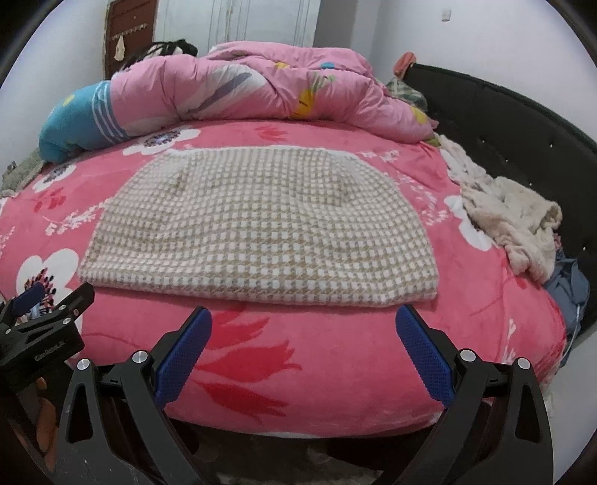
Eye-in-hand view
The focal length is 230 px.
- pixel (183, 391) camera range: 16.5 cm.
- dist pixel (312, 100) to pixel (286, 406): 80.0 cm.
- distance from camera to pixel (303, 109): 67.9 cm.
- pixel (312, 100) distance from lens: 66.1 cm.
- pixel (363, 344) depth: 21.0 cm.
